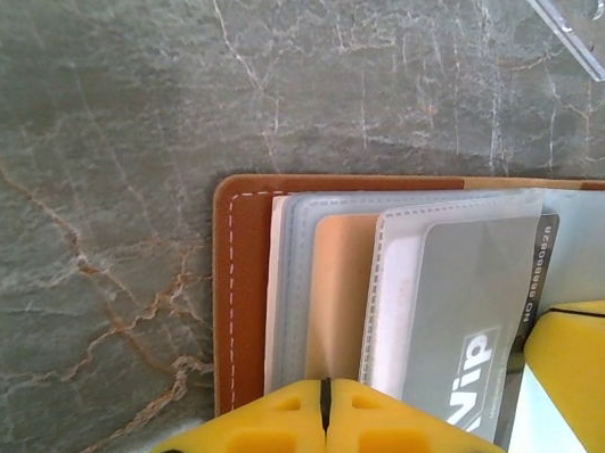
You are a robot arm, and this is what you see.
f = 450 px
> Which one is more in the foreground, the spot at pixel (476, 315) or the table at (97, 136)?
The table at (97, 136).
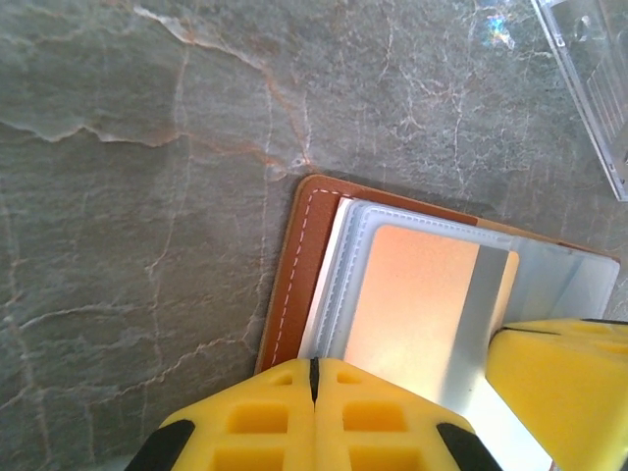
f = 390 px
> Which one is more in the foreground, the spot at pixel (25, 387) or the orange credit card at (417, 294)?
The spot at pixel (25, 387).
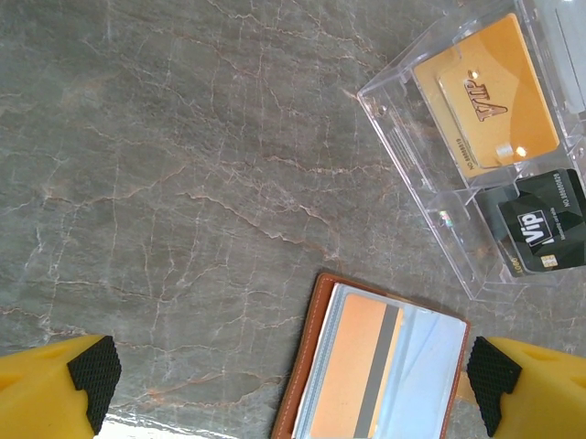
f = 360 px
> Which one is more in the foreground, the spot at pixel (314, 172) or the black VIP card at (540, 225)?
The spot at pixel (314, 172).
